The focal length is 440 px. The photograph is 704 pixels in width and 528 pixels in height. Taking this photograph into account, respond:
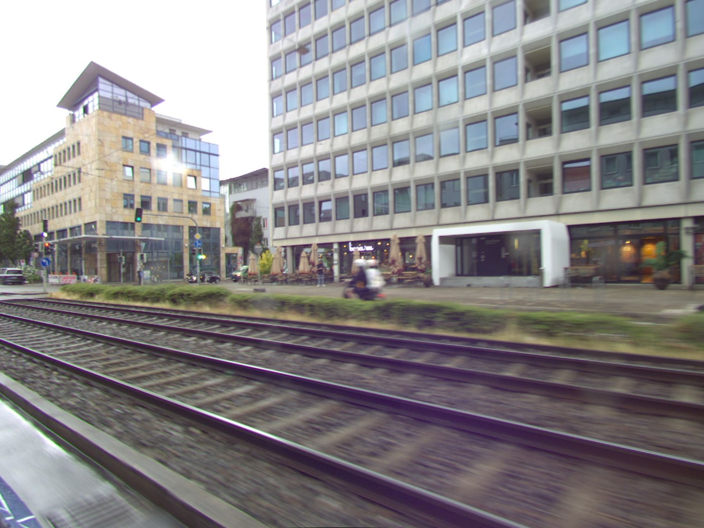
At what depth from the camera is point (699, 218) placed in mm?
21463

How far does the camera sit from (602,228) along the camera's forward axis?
24782 millimetres

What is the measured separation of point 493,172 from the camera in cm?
2724

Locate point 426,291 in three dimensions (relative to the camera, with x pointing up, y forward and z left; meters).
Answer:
(-1.44, 24.14, -4.05)

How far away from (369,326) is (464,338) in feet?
7.34

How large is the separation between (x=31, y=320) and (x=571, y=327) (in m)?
16.1

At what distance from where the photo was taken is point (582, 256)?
2688cm

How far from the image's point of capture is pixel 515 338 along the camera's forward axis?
787 cm

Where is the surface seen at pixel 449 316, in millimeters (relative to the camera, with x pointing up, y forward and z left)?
(-1037, 9042, -1979)

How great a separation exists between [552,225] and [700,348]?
17.0 metres

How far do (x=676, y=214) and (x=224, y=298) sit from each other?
842 inches

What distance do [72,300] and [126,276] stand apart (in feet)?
106

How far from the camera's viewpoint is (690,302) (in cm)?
1474

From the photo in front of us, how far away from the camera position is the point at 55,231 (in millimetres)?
57684

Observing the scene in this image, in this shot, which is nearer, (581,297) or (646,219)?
(581,297)

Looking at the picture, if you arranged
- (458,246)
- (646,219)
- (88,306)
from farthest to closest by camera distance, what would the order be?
1. (458,246)
2. (646,219)
3. (88,306)

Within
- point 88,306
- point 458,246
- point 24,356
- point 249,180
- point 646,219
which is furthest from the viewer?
point 249,180

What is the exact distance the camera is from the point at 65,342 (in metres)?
9.89

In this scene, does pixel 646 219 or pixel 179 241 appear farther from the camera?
pixel 179 241

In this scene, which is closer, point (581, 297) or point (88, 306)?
point (581, 297)

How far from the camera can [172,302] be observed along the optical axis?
52.0ft

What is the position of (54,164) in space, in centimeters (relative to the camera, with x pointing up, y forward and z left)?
(1310, 5800, 4013)

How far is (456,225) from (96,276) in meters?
45.0
